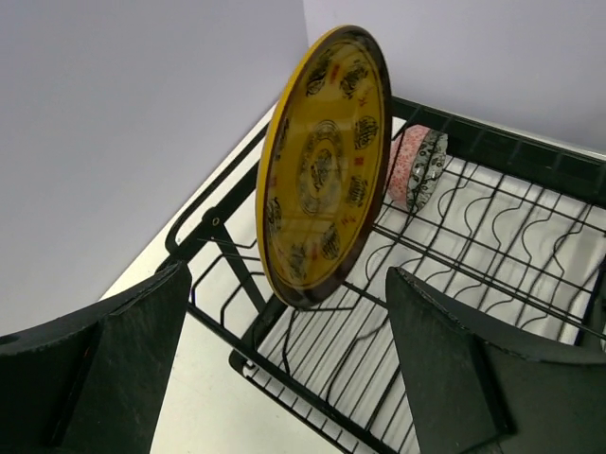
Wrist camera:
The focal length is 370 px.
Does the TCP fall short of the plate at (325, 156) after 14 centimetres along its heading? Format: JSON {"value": false}
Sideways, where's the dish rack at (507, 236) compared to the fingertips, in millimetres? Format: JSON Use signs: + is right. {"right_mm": 254}
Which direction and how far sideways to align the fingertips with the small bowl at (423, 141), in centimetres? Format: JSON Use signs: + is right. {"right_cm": 14.3}
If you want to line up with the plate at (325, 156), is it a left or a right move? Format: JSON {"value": "right"}
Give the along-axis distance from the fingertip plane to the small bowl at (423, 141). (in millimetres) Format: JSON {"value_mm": 270}
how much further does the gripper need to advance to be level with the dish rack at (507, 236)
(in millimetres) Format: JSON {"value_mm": 200}
